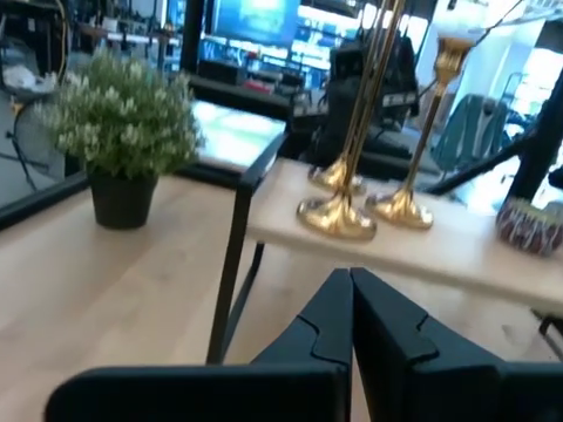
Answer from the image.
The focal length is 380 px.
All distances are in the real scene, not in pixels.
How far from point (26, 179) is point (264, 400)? 2807 mm
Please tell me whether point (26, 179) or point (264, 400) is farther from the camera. Point (26, 179)
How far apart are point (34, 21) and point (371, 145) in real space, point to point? 3789 mm
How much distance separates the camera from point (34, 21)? 3546 mm
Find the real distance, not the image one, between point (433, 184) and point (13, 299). 695 mm
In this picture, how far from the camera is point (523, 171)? 661 mm
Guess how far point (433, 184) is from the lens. 757 mm
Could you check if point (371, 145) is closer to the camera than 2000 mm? Yes
